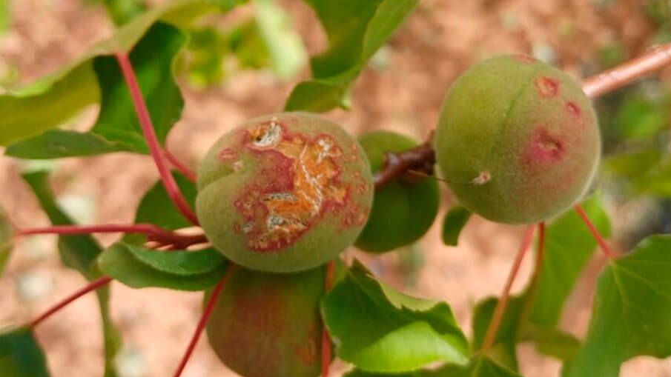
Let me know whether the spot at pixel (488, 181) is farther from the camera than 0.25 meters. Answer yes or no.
no
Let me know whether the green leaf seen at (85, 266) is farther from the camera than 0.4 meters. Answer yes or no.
no
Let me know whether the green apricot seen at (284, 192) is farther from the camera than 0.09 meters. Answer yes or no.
yes
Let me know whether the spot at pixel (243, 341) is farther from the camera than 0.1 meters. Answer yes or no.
yes
